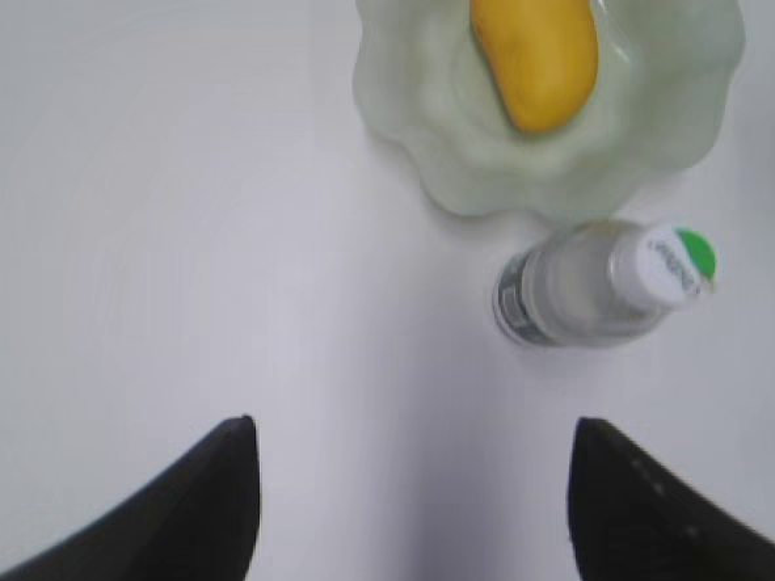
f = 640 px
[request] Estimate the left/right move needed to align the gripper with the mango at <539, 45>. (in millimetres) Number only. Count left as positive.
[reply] -70
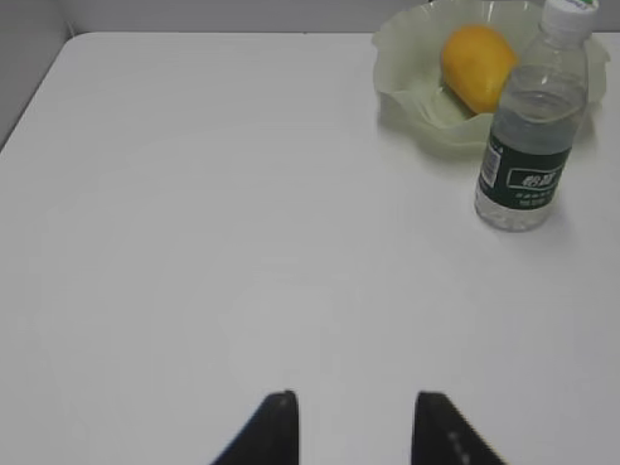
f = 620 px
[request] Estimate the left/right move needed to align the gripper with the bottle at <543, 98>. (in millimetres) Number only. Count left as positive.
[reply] -125
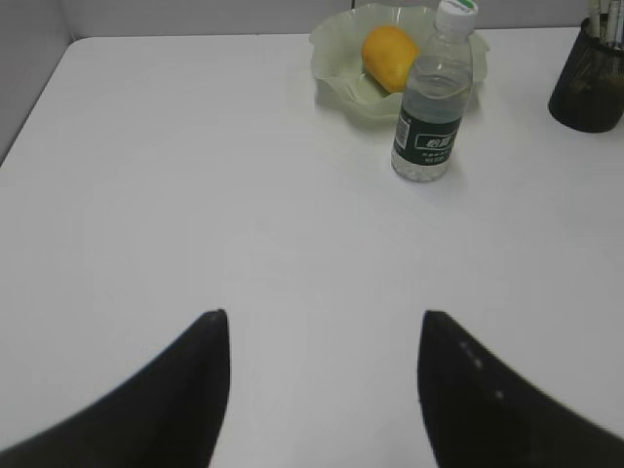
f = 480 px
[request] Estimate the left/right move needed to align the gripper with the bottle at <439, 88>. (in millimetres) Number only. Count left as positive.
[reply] -103
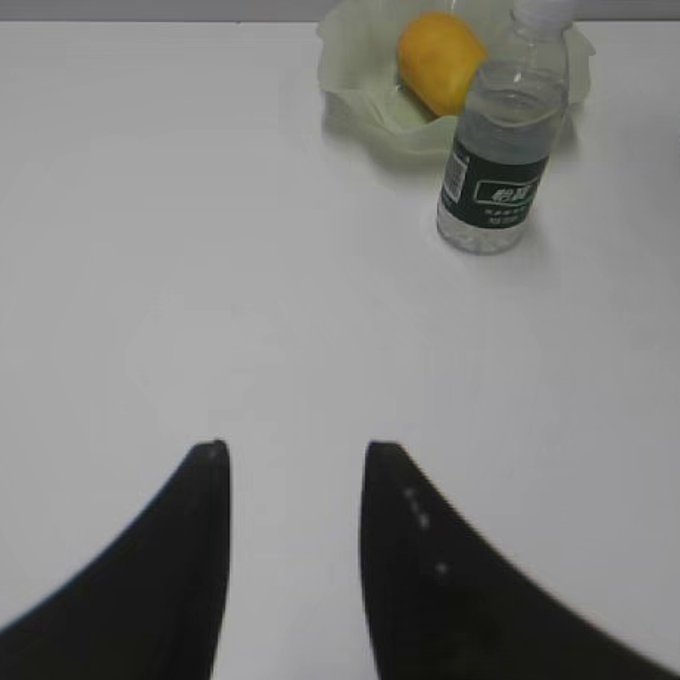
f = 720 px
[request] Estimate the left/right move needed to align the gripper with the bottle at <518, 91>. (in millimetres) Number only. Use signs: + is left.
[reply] -126
